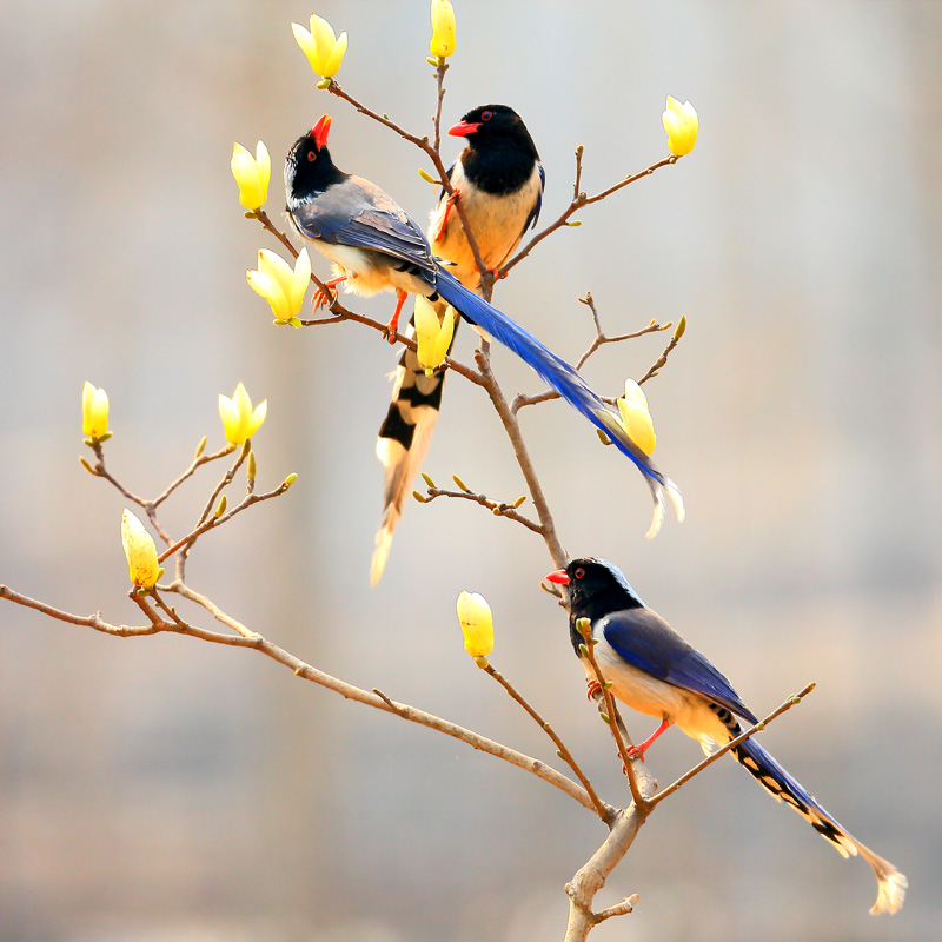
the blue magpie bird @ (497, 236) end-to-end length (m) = 0.59
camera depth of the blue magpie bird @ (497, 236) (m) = 1.80
